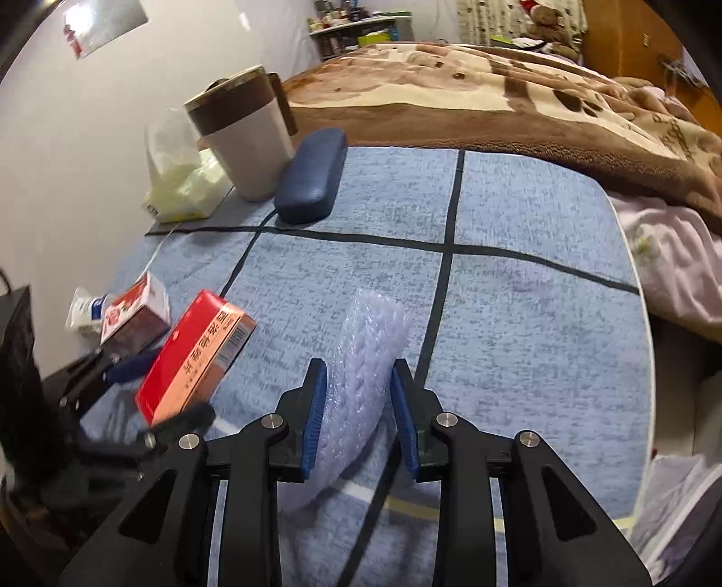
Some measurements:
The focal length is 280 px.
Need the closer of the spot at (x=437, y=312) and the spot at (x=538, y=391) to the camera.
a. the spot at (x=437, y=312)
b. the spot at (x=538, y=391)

b

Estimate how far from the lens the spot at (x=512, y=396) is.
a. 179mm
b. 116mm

b

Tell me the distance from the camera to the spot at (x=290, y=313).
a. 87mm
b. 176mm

b

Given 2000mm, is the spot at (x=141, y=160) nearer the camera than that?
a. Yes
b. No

a

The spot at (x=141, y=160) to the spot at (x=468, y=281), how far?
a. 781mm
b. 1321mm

b

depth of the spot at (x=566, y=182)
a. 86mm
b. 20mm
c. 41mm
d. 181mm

d

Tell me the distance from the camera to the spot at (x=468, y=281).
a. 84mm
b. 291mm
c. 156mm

c

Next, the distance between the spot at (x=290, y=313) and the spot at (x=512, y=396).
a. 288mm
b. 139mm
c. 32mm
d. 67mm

b

